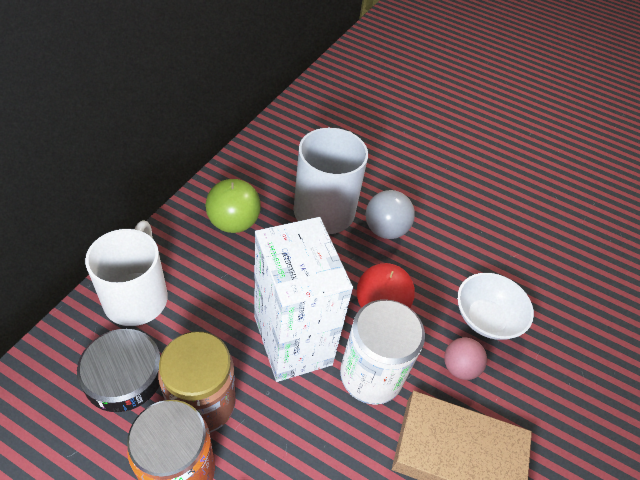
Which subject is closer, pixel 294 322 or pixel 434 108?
pixel 294 322

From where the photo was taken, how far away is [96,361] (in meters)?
0.586

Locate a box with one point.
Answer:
[299,296]

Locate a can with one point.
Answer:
(381, 351)

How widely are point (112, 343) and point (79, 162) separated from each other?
43.3 cm

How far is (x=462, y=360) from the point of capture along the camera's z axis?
62.0cm

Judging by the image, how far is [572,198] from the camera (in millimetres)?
860

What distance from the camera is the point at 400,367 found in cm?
54.7

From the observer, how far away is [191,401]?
0.517 metres

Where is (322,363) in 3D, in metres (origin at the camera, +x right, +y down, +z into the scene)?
(0.003, 0.141, 0.632)

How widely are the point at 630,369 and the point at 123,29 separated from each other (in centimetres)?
86.7

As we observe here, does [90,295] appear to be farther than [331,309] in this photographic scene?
Yes

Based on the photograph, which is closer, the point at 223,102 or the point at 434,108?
the point at 434,108

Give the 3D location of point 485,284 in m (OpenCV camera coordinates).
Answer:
(0.215, 0.058, 0.718)

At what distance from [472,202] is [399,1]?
1.894 feet

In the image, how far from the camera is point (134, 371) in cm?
58.3

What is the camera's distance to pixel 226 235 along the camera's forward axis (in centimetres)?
75.0

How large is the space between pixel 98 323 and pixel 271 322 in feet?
0.740

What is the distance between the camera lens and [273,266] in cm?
52.2
